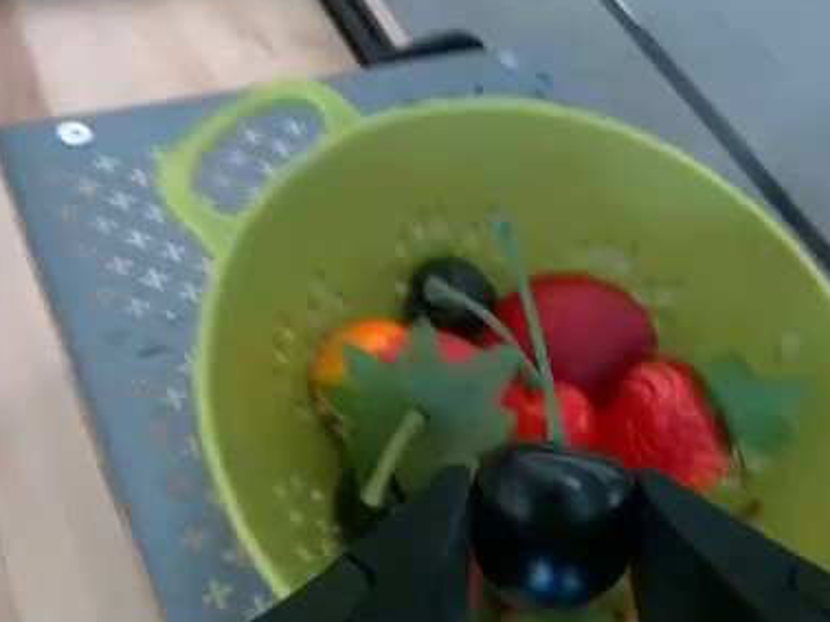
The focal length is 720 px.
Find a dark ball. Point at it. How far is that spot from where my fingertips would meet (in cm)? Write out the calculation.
Where the fingertips would meet: at (551, 496), depth ≈ 10.9 cm
Dark ball: at (554, 506), depth ≈ 9.2 cm
Forward = object depth - fingertip depth = 9.2 - 10.9 = -1.7 cm
Right of the fingertips ≈ -0.1 cm
Down from the fingertips ≈ -0.2 cm
Total distance = √(forward² + right² + down²) = √((-1.7)² + (-0.1)² + (-0.2)²) = 1.7 cm
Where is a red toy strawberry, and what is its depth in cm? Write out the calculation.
Location: (662, 434)
Opposite edges: (610, 400), (725, 438)
Size in pixels = √((725 - 610)² + (438 - 400)²) = 121 px
True size ≈ 2.8 cm
Distance = focal length × true size / size in pixels = 720 × 2.8 / 121 = 16.7 cm
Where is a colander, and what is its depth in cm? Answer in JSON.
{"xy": [387, 198], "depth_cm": 18.3}
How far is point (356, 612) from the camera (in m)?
0.063
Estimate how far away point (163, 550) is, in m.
0.183
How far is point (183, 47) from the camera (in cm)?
45.0
